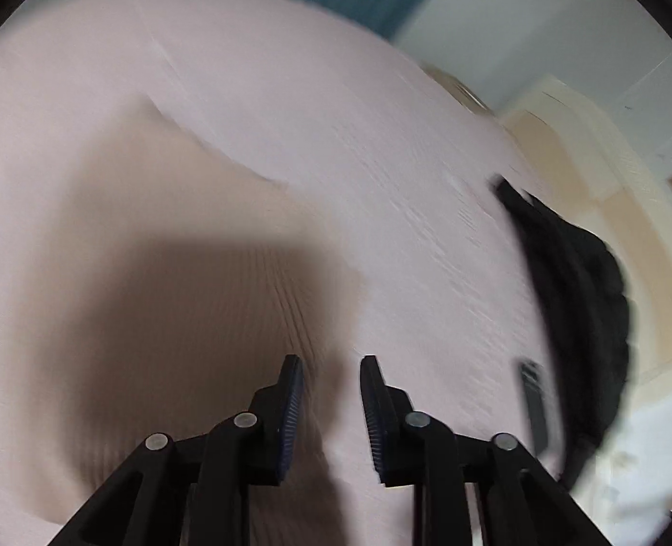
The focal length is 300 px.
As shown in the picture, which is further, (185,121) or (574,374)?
(574,374)

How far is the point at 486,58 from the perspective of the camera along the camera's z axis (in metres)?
1.596

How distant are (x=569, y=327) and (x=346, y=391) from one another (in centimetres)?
46.0

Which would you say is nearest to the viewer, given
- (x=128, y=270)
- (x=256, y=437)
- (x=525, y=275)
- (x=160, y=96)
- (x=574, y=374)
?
(x=256, y=437)

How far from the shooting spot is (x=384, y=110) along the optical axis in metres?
0.508

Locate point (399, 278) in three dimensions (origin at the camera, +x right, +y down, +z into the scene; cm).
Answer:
(6.3, 0.5, 28.9)

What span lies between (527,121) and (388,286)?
1729 mm

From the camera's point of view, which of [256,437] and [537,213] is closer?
[256,437]

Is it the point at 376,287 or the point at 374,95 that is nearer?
the point at 376,287

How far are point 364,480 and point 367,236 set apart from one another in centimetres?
22.0

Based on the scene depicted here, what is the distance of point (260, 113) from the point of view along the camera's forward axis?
0.310 m

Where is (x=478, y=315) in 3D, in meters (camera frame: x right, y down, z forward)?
(0.179, 0.051, 0.336)

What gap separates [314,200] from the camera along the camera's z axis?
281 mm

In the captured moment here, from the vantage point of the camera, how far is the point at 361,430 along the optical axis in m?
0.185

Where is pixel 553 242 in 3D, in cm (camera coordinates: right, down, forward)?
(42.1, -6.5, 45.7)

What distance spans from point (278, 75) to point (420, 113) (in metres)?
0.390

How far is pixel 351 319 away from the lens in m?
0.232

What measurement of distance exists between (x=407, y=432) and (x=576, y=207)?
1.513 m

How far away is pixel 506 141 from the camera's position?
1.235 metres

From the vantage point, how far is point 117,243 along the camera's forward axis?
4.78 inches

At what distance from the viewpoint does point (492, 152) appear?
851 mm

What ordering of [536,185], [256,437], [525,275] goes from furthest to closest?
[536,185] > [525,275] > [256,437]

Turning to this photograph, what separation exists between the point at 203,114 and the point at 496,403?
1.509 feet
